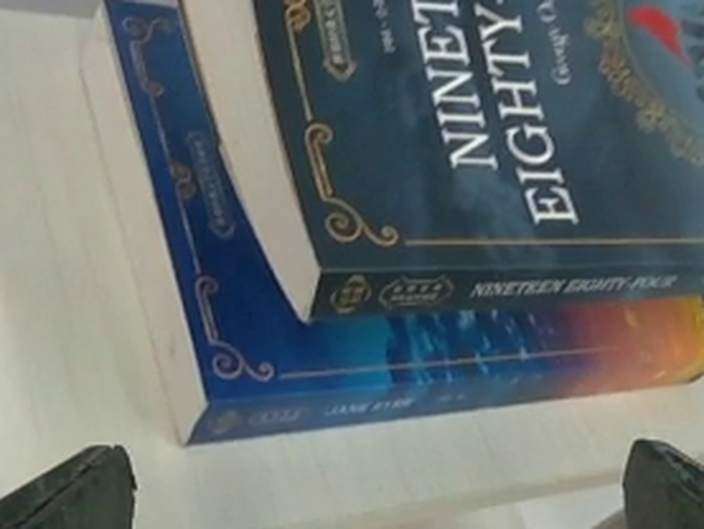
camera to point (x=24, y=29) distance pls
Its depth is about 35.0 centimetres.
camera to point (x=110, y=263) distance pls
Its depth is about 30.6 centimetres.
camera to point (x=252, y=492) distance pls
Its depth is about 27.8 centimetres.
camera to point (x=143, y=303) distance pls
Its depth is about 30.1 centimetres.
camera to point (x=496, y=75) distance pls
Its depth is about 25.7 centimetres.
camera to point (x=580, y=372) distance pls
Its depth is about 32.9 centimetres.
